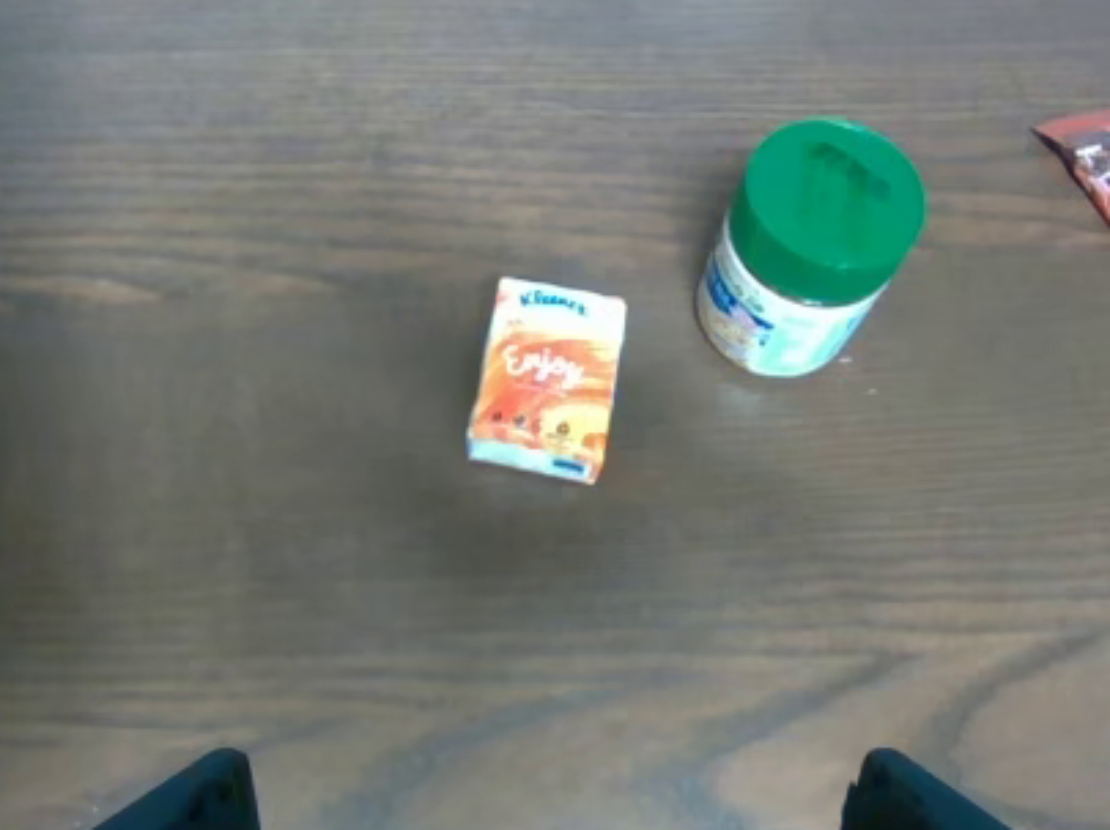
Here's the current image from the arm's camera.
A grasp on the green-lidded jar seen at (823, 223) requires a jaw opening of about 6 cm.
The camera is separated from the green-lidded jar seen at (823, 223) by 31 cm.
